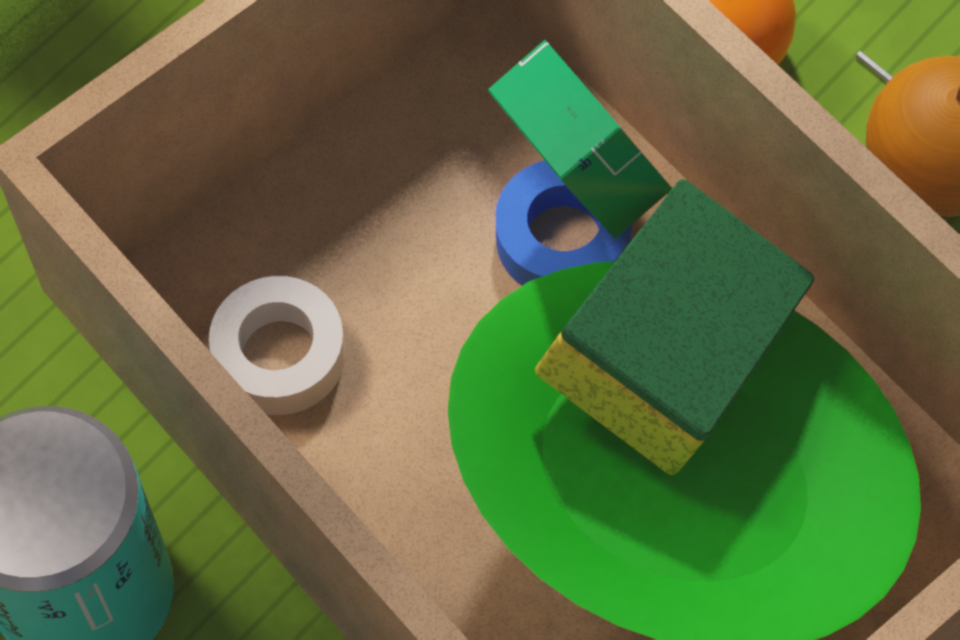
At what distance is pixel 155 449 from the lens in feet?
3.426

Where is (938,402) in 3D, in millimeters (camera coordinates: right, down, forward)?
(190, 34, 1025)

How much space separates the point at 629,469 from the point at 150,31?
1.091 ft

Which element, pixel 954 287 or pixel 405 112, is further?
pixel 405 112

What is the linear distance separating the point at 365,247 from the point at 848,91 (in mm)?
229

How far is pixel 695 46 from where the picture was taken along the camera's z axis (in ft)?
3.273

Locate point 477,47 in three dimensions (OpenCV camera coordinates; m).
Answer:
(-0.001, -0.124, 1.124)

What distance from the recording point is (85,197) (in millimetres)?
1018

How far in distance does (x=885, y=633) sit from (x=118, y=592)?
288 millimetres

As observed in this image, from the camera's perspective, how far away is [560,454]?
37.61 inches

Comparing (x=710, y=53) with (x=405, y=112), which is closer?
(x=710, y=53)

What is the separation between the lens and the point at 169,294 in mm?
1073

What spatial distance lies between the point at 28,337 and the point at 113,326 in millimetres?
96

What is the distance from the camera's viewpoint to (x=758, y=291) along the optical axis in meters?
0.972

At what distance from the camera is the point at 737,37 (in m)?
0.986

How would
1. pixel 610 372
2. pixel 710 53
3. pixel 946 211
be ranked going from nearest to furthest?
pixel 610 372 < pixel 710 53 < pixel 946 211

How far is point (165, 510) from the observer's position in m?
1.032

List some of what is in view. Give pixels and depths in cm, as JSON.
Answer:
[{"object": "plate", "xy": [710, 530], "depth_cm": 94.8}, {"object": "sponge", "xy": [676, 327], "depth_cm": 94.6}]
